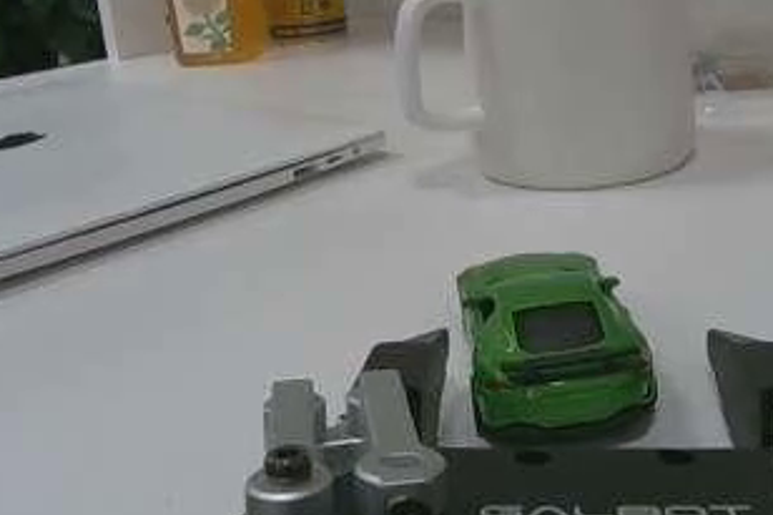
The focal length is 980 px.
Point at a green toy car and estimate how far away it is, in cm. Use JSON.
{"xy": [558, 350], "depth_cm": 20.4}
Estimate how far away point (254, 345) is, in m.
0.254
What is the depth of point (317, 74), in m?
0.646
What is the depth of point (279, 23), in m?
0.759
